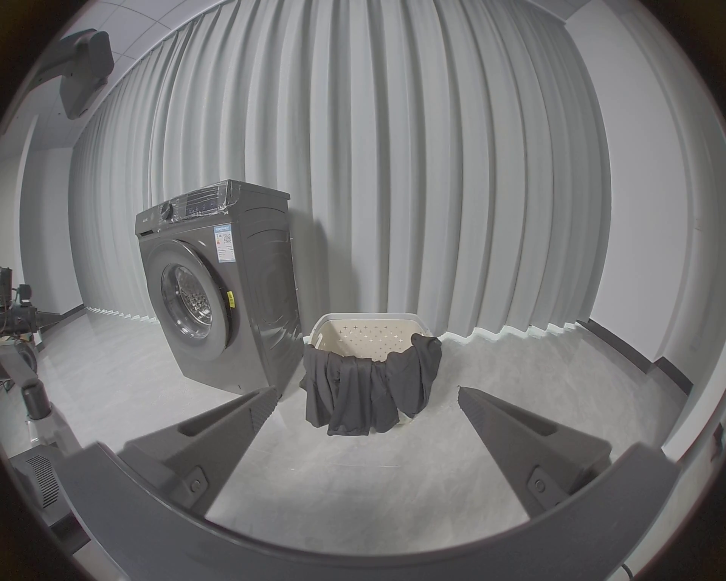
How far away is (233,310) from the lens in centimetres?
56.4

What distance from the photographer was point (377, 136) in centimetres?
79.5

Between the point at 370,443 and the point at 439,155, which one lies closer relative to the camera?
the point at 370,443

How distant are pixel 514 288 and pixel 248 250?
144.3 cm

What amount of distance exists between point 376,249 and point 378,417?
0.74 m

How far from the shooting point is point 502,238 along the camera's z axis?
969mm

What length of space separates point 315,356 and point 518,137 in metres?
1.43

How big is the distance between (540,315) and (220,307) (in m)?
1.77

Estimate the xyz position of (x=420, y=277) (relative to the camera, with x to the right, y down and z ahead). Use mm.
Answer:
(320, -74, 1086)

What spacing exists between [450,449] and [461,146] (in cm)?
134.4

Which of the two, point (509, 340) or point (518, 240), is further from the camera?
point (509, 340)

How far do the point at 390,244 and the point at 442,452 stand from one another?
3.144 feet

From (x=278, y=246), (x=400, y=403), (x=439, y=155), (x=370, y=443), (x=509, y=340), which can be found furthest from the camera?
(x=509, y=340)

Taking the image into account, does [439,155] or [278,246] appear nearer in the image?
[278,246]

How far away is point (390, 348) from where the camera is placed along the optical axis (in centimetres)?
78.0

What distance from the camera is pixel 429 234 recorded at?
1.00 m

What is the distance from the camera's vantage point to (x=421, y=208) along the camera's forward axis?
0.95 m

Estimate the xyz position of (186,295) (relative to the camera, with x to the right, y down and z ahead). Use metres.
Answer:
(-0.749, 0.020, 0.661)

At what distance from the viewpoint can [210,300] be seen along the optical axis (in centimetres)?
52.5

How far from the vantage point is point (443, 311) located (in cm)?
110.1

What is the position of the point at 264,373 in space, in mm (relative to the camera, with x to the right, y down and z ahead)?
(-365, 306, 646)

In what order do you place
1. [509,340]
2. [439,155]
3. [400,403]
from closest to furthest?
[400,403], [439,155], [509,340]

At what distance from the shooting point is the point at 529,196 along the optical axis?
876 millimetres
